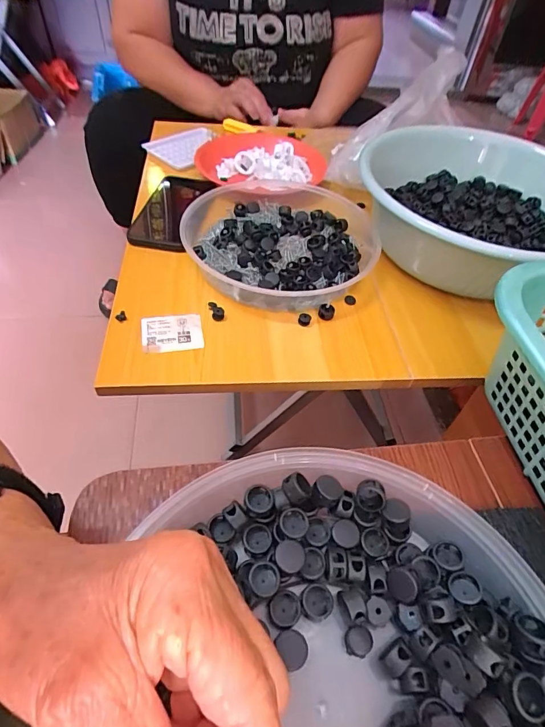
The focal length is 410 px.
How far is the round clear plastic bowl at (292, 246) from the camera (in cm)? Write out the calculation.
Endpoints: (180, 240), (380, 255)
Actual span ≈ 24.6 cm
Span in the image = sqrt((380 - 180)^2 + (255 - 240)^2) = 201 px
Distance from the camera = focal length * actual span / span in the image = 410 * 24.6 / 201 = 50.2 cm
